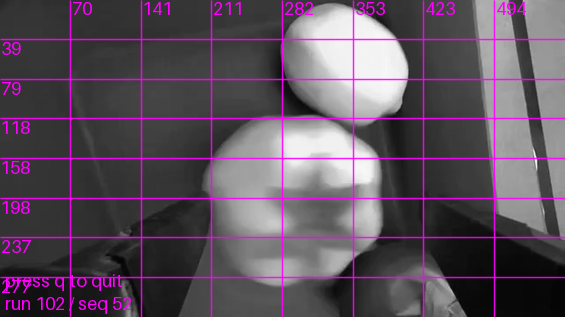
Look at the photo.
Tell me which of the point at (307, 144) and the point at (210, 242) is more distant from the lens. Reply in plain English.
The more distant is the point at (210, 242).

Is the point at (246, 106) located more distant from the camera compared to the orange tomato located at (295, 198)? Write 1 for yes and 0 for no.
1

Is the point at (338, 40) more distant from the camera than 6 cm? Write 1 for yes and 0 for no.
1

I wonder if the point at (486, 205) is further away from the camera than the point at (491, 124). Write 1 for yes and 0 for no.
0

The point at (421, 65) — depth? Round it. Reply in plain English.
The depth is 14 cm.

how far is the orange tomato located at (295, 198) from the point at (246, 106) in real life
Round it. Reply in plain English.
Best guess: 7 cm.

